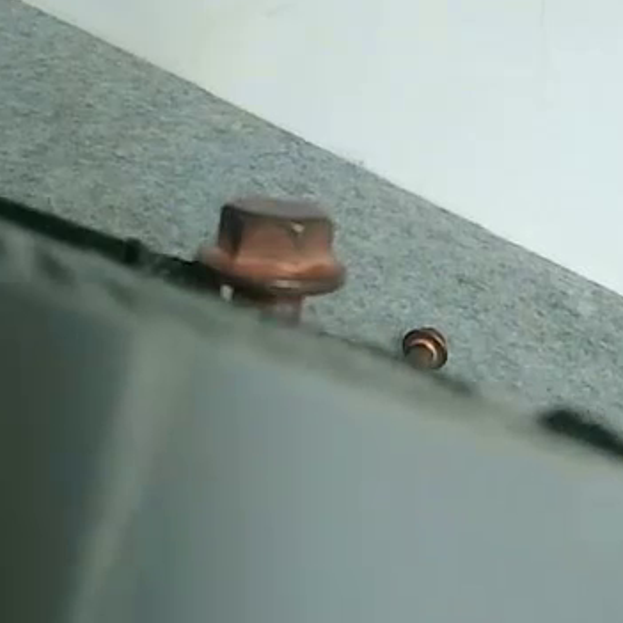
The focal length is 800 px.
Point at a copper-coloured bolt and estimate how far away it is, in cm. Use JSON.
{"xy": [425, 346], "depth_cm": 36.7}
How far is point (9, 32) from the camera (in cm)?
56.8
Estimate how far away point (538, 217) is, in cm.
47.4
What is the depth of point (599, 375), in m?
0.392
